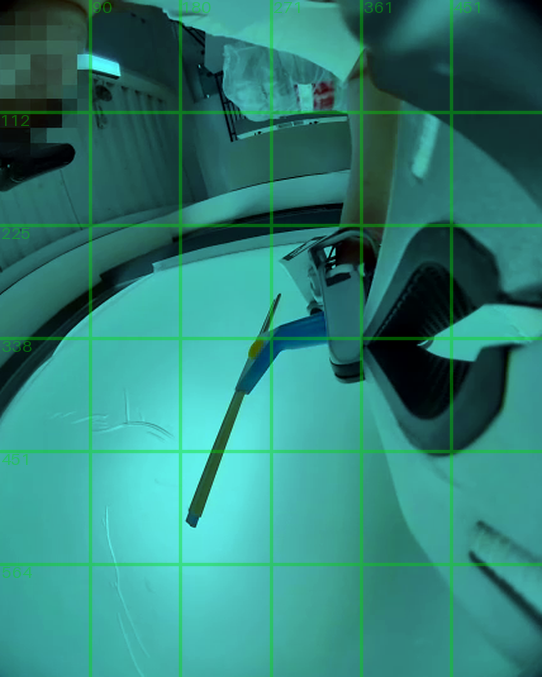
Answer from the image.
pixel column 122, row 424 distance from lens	193 mm
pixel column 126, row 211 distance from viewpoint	1374 mm
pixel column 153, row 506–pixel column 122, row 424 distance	123 mm
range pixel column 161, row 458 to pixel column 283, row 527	133 mm
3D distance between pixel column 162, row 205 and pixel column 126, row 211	556 mm
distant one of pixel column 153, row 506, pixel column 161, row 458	pixel column 161, row 458
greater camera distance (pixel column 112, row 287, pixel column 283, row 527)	pixel column 112, row 287
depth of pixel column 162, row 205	1802 mm
